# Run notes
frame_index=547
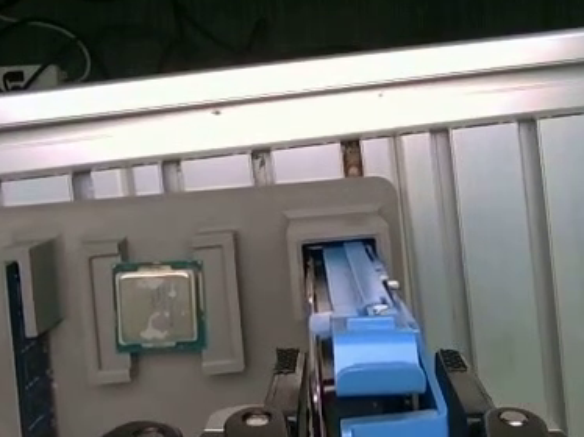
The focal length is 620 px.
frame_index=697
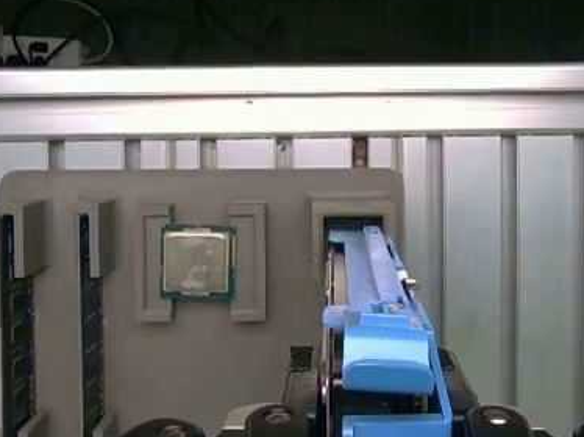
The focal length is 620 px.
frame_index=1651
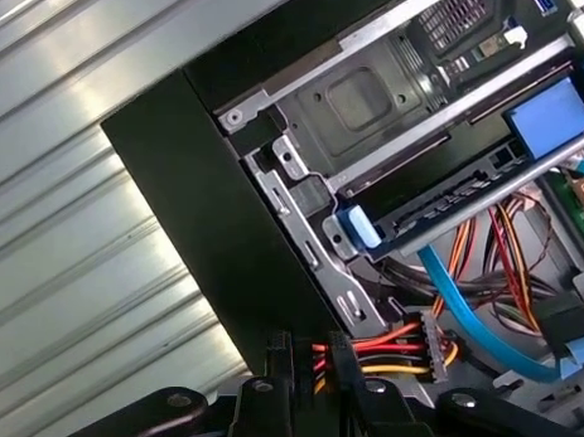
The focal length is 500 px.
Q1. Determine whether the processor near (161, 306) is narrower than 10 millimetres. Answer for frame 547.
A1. no

